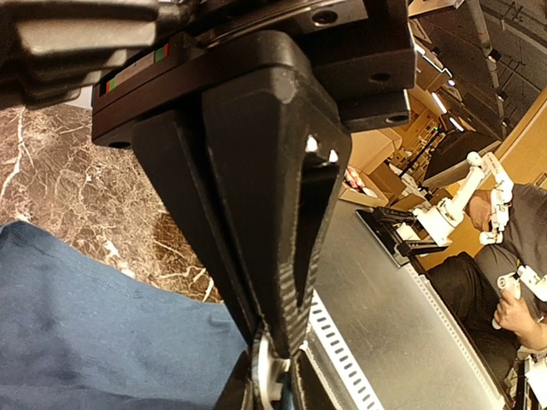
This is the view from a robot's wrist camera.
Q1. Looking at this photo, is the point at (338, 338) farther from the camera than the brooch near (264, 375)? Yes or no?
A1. yes

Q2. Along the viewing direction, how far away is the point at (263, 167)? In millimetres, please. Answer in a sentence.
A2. The estimated depth of the point at (263, 167) from the camera is 60 millimetres.

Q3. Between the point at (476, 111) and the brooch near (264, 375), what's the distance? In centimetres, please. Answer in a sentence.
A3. distance from the point at (476, 111) to the brooch near (264, 375) is roughly 600.8 centimetres

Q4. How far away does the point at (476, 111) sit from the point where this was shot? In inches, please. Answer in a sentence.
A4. The camera is separated from the point at (476, 111) by 168.3 inches.

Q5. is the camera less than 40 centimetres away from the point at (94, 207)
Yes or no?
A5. yes

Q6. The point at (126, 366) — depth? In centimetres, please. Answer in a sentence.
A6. The point at (126, 366) has a depth from the camera of 17.0 centimetres.

